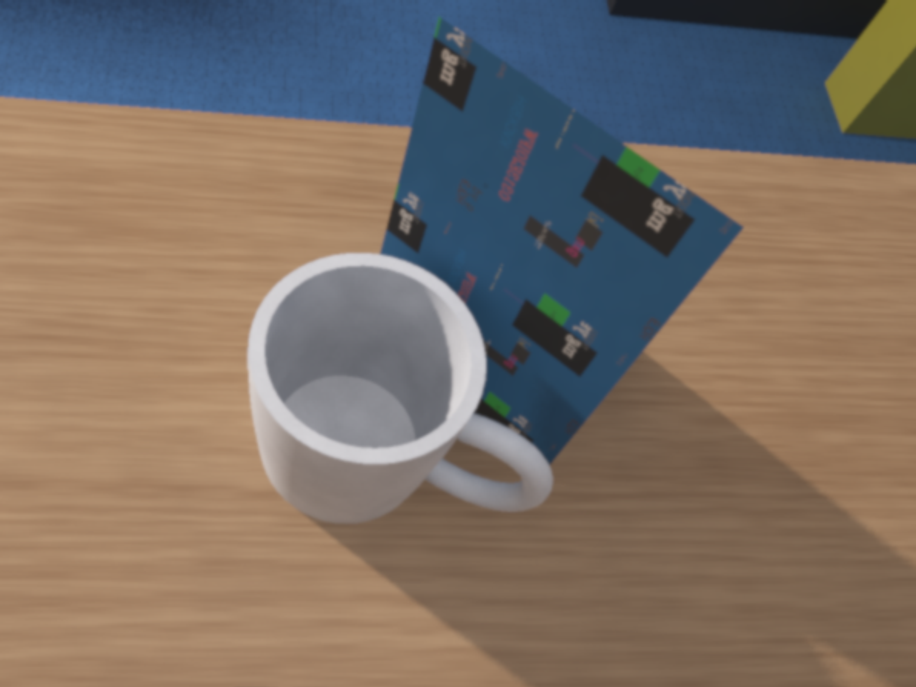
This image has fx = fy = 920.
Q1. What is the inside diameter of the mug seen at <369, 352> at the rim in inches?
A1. Roughly 2.6 inches

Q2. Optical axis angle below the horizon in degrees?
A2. Roughly 58 degrees

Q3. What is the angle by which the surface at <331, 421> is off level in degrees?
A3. Roughly 0 degrees

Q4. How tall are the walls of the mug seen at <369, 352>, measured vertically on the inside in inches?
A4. Roughly 2.8 inches

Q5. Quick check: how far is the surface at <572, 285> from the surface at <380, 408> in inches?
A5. Roughly 4.3 inches

